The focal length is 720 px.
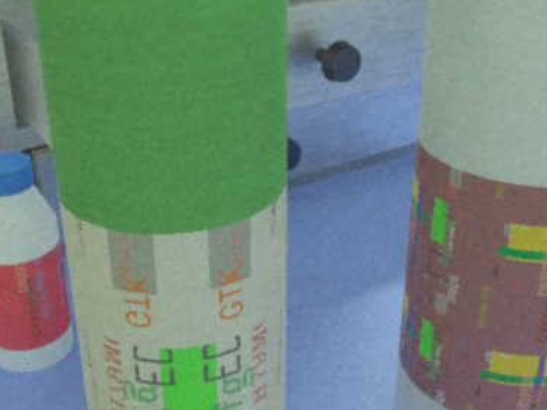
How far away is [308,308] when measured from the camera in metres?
0.467

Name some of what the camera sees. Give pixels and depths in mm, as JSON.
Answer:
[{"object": "bottle", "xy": [19, 266], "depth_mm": 378}]

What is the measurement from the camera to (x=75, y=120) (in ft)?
0.748

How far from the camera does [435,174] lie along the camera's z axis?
297 mm

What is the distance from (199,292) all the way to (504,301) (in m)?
0.126

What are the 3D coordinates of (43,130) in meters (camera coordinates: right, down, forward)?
(-0.145, -0.047, 0.443)

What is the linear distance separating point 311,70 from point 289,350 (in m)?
0.186

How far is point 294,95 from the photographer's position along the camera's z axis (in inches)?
19.12

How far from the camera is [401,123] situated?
0.647 meters

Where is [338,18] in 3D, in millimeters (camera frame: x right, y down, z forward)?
(43, -125, 481)

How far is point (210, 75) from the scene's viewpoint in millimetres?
218

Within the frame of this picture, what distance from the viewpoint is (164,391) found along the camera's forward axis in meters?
0.270

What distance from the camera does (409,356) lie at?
34.7cm
